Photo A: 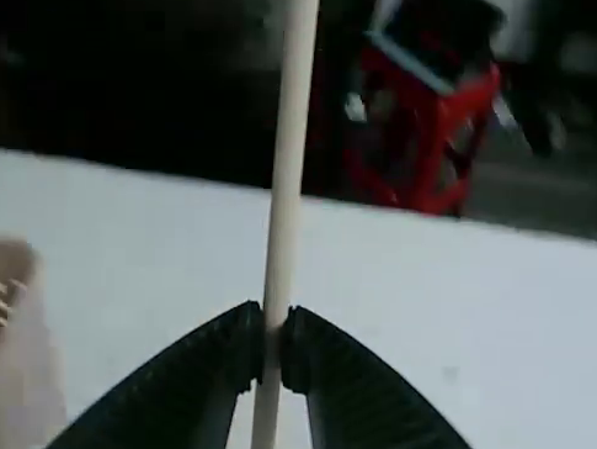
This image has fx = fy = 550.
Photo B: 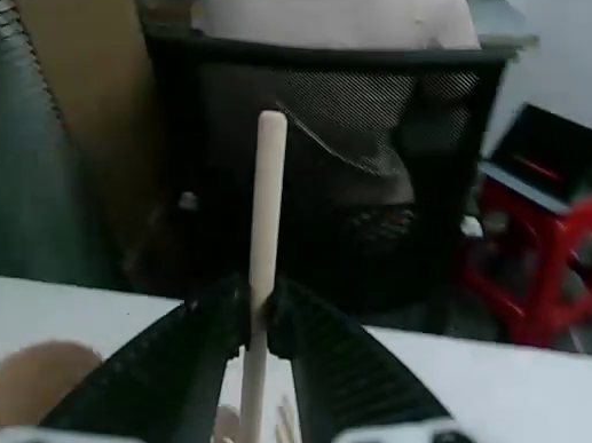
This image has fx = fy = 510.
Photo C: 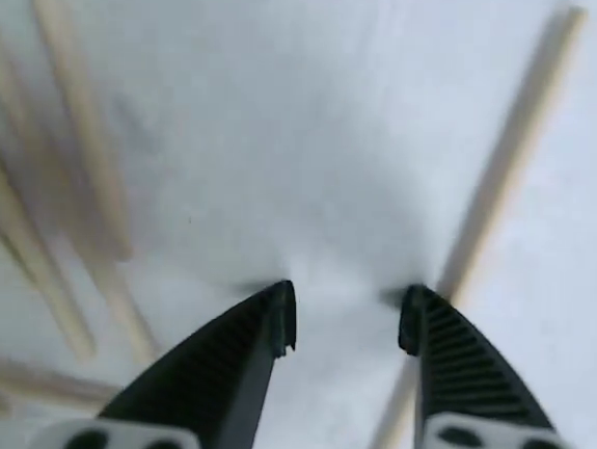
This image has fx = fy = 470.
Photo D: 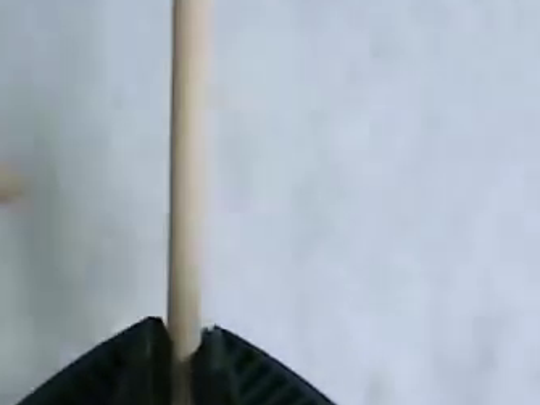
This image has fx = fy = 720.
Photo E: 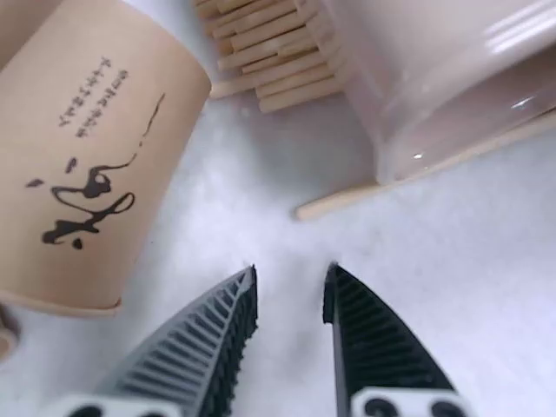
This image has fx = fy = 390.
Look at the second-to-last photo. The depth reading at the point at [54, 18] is 0.160 metres.
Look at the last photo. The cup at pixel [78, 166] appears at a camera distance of 0.109 metres.
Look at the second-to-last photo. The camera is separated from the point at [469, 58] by 0.175 metres.
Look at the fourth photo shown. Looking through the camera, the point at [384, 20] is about 0.172 metres away.
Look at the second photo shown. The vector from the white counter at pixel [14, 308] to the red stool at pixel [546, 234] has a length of 1.108 metres.
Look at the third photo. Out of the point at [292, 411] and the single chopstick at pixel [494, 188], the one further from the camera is the point at [292, 411].
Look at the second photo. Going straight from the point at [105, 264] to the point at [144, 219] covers 0.151 metres.
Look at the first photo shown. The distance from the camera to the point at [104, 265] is 0.404 metres.
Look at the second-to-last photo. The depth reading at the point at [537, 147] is 0.177 metres.
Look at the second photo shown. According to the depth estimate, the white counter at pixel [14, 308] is 0.582 metres from the camera.
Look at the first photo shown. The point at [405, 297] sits 0.434 metres from the camera.
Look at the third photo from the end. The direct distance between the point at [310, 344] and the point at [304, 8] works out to 0.098 metres.
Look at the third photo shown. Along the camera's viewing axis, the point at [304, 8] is 0.108 metres out.
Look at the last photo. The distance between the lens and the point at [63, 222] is 0.108 metres.
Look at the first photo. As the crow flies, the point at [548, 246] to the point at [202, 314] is 0.317 metres.
